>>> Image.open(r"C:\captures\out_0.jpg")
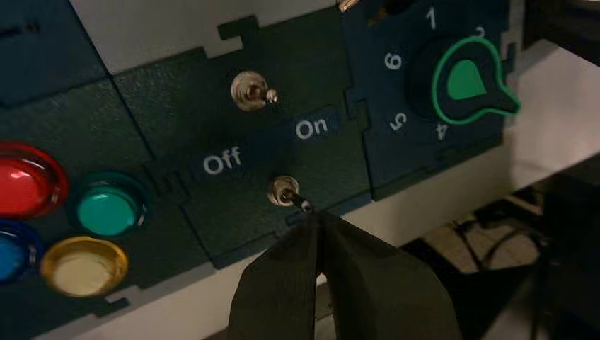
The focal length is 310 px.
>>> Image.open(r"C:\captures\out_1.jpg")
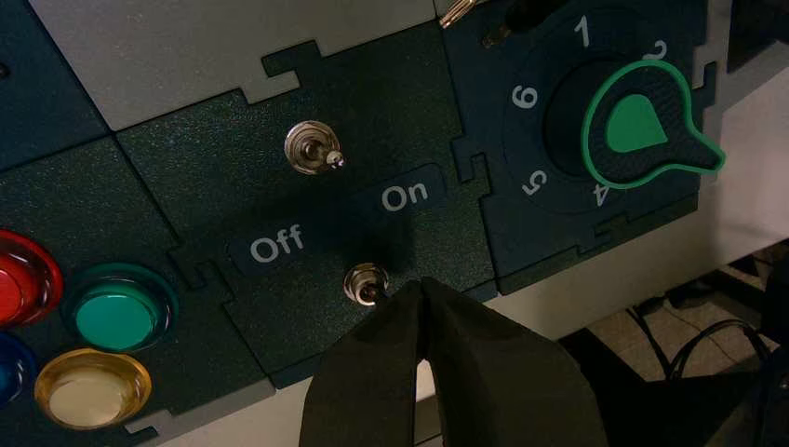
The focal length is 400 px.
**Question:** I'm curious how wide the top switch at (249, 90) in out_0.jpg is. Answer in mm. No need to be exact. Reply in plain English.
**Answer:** I'd say 17 mm.

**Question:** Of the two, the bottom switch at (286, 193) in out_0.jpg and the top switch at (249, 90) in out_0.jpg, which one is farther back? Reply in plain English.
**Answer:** The bottom switch, I'd say.

